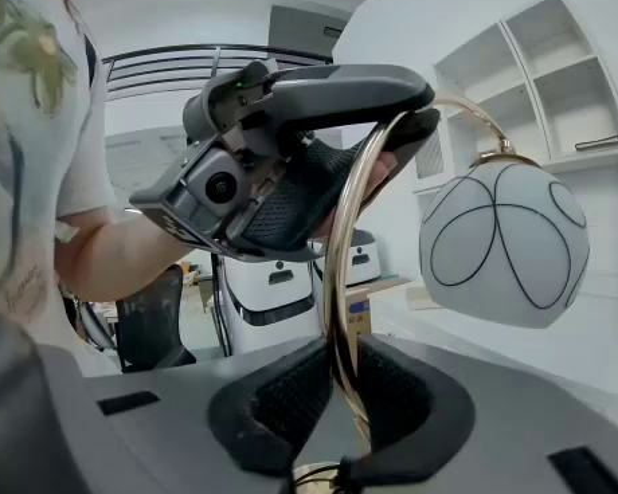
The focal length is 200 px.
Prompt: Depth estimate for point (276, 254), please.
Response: Looks like 5.5 in.

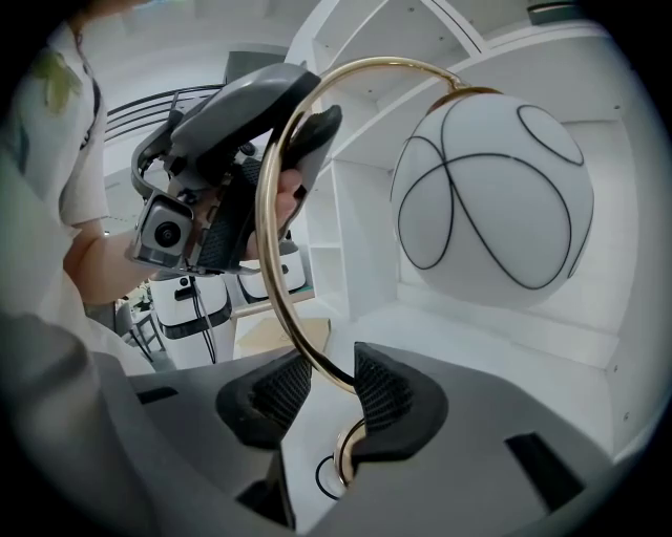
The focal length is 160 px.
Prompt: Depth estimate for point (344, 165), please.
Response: Looks like 16.9 in.

